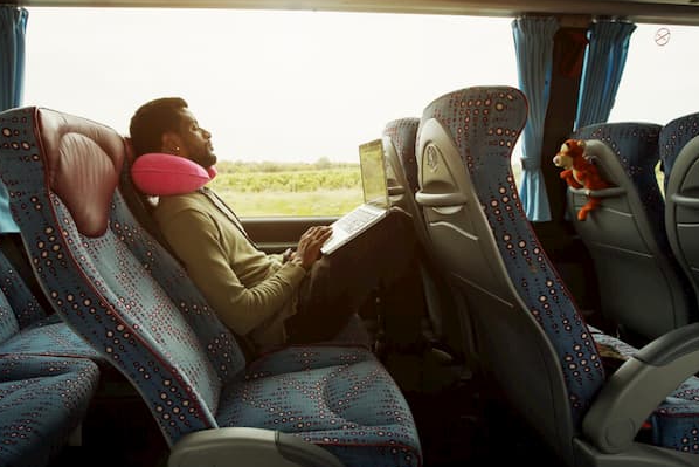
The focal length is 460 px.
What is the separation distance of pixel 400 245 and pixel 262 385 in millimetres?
712

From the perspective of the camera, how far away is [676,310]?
2186mm

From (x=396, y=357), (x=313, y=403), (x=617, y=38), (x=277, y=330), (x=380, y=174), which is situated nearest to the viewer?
(x=313, y=403)

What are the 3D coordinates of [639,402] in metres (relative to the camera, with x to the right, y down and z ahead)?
(0.65, 0.38, 1.09)

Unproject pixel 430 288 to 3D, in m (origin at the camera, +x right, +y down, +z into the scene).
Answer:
(0.39, 0.26, 2.28)

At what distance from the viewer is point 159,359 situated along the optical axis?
87 centimetres

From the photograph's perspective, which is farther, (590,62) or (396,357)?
(590,62)

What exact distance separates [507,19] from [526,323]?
299cm

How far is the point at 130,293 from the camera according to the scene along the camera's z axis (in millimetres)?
1072

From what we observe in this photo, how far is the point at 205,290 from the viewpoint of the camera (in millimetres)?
1369

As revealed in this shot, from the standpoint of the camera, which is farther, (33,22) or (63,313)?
(33,22)

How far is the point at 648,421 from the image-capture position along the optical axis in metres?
1.18

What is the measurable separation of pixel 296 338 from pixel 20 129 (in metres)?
1.12

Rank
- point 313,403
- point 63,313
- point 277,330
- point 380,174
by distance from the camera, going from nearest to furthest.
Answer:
1. point 63,313
2. point 313,403
3. point 277,330
4. point 380,174

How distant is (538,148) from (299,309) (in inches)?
99.0

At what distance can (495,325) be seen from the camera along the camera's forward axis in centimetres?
144

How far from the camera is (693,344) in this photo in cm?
108

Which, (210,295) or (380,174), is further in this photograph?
(380,174)

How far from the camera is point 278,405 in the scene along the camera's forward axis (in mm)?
1179

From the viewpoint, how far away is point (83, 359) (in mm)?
1729

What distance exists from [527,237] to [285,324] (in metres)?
0.93

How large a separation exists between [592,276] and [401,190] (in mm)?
2148

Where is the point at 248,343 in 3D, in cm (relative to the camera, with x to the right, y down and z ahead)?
(-35, 37, 157)
